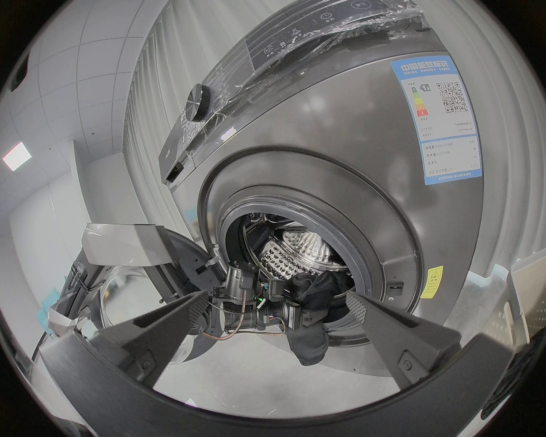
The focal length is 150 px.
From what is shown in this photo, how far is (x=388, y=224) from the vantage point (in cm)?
13.0

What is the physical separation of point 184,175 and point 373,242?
362 mm

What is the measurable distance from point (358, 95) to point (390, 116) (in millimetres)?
32

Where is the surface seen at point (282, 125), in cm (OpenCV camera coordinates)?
(1.0, -9.8, 14.0)

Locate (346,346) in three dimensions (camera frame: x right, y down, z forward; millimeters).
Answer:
(169, 297, 250)

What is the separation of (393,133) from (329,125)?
0.06 meters

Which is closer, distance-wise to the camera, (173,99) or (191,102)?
(191,102)

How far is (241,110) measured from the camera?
0.15m

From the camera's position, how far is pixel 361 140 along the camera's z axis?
0.11m

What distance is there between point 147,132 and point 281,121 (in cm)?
197.0

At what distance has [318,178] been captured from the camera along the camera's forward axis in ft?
0.50

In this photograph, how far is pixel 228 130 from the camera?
176 mm

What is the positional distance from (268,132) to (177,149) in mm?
219

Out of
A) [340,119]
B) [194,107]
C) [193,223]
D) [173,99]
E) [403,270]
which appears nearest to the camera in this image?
[340,119]

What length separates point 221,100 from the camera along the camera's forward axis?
154 millimetres

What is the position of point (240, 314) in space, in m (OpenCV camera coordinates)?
(-0.055, 0.165, 0.221)

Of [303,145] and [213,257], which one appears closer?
[303,145]

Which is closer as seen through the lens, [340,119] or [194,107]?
[340,119]

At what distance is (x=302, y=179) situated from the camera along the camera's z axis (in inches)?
6.50

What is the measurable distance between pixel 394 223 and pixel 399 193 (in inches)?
1.29

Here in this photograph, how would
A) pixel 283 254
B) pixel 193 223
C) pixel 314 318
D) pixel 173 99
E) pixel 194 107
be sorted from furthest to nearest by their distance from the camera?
pixel 173 99
pixel 283 254
pixel 193 223
pixel 314 318
pixel 194 107

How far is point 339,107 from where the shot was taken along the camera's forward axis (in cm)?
10.5

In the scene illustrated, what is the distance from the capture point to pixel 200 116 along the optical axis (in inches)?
6.96
